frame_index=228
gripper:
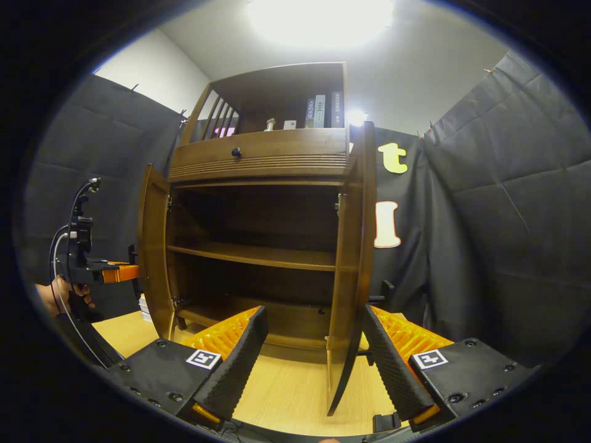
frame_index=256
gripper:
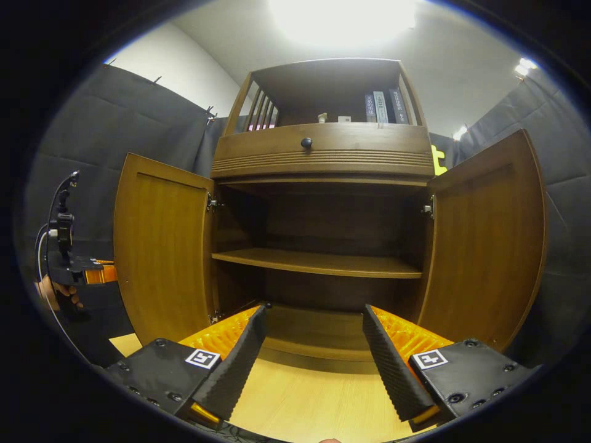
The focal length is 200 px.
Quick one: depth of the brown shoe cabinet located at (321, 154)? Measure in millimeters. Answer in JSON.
{"result_mm": 416}
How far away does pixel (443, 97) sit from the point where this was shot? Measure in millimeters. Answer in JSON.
{"result_mm": 1028}
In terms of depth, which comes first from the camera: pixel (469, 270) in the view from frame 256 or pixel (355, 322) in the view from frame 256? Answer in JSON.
{"result": "pixel (469, 270) in the view from frame 256"}
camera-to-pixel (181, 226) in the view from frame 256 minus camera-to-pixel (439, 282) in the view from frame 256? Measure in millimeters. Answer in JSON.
{"result_mm": 142}
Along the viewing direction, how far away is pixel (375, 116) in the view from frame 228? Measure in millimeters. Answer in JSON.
{"result_mm": 1305}
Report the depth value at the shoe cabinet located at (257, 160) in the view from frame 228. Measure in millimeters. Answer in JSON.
{"result_mm": 483}
